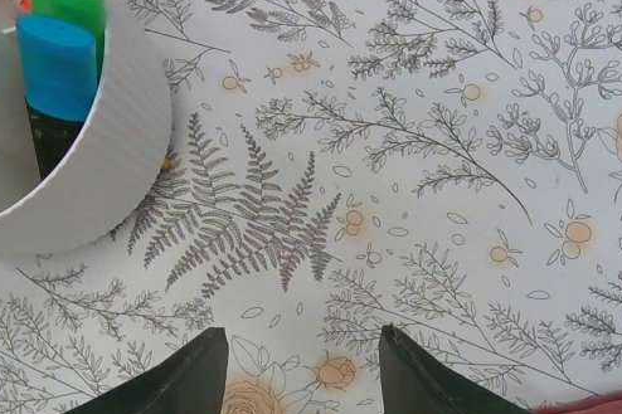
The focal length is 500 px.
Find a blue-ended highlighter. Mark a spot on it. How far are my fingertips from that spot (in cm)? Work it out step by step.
Where the fingertips would meet: at (301, 338), depth ≈ 14.9 cm
Blue-ended highlighter: at (58, 49), depth ≈ 16.9 cm
Ahead = object depth − fingertip depth = 16.9 − 14.9 = 2.0 cm
Right of the fingertips ≈ -8.4 cm
Down from the fingertips ≈ -9.7 cm
Distance = √(ahead² + right² + down²) = √(2.0² + (-8.4)² + (-9.7)²) = 13.0 cm
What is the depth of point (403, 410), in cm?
11.1
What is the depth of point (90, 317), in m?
0.280
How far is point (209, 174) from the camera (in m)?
0.279
